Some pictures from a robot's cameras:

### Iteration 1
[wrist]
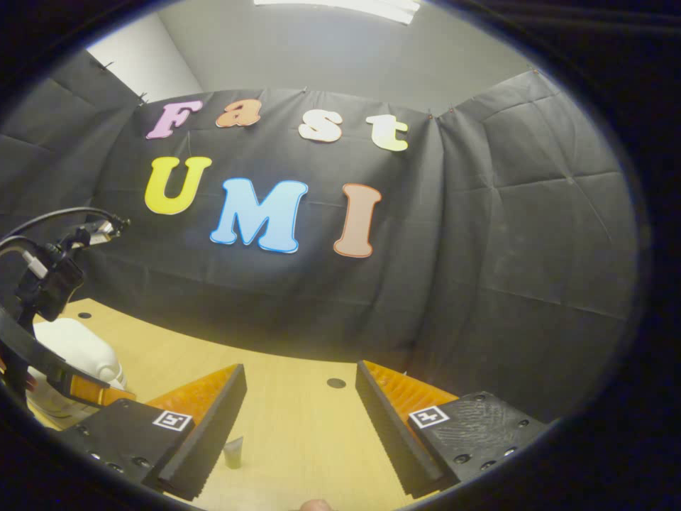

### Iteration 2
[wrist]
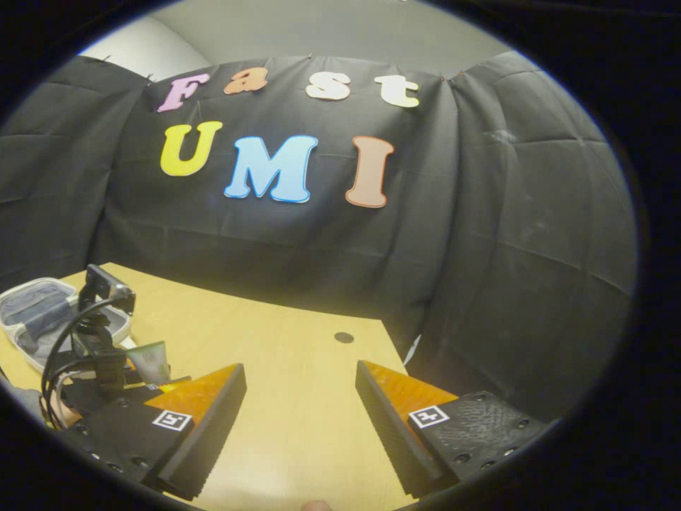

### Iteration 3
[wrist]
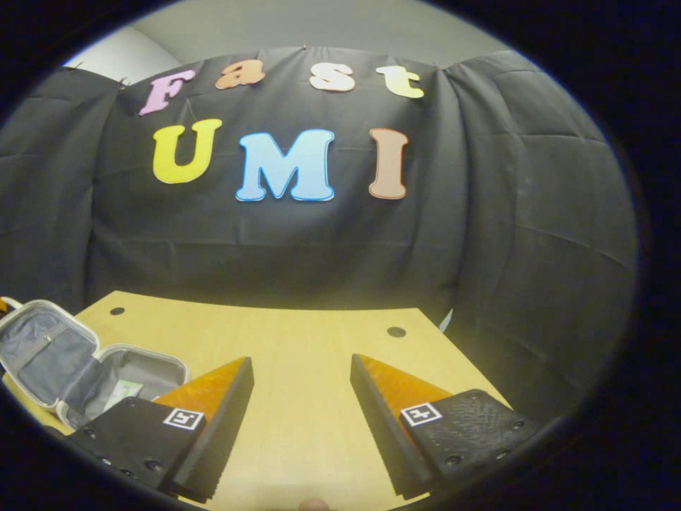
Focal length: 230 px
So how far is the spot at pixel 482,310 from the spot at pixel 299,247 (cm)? About 71.0cm
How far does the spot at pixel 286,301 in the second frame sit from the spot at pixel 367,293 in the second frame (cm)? About 30.9cm
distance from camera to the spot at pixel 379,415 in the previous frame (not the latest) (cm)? About 8.5cm
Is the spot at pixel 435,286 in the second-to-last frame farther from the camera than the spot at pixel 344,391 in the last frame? Yes
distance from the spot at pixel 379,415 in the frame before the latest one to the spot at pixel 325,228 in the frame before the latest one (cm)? About 73.1cm
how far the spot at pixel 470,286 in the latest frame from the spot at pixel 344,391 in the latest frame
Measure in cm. About 63.7cm
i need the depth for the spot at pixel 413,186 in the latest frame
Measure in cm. About 75.9cm
